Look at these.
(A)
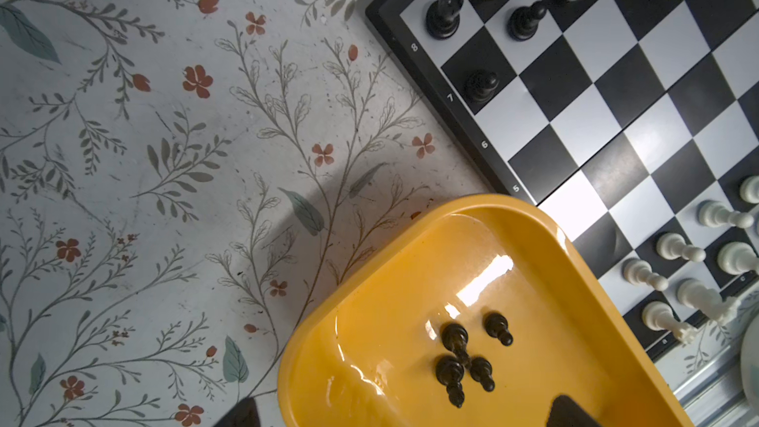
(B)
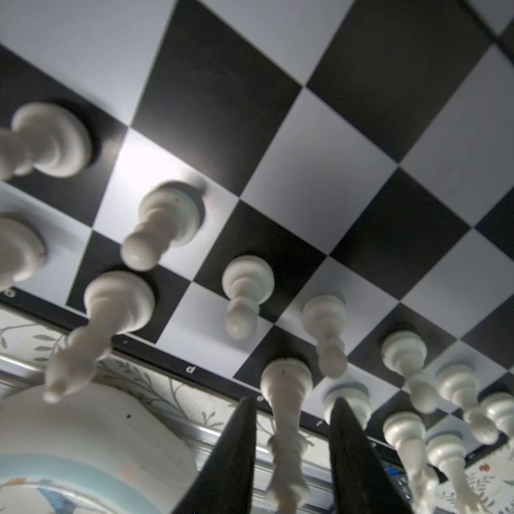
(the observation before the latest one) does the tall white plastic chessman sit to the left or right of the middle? Right.
